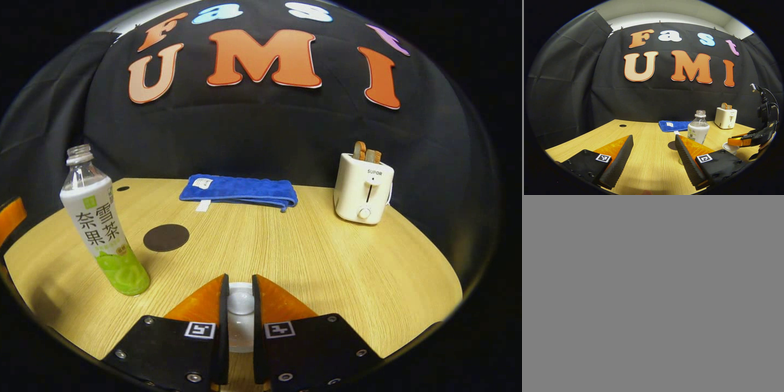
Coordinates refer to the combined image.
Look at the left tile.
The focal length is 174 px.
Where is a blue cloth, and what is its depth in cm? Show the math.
Position in the image: (236, 191)
Opposite edges: (181, 192), (296, 194)
Apparent span = √((296 - 181)² + (194 - 192)²) = 115 px
Actual span ≈ 35.5 cm
Distance = focal length · actual span / apparent span = 174 · 35.5 / 115 = 53.7 cm
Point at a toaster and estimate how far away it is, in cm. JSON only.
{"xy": [363, 188], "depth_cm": 33.3}
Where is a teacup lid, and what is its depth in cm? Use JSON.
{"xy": [240, 303], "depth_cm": 10.6}
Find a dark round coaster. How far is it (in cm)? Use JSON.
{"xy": [165, 237], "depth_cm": 31.7}
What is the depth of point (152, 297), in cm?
17.9
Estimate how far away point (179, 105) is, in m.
0.529
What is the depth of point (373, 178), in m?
0.309
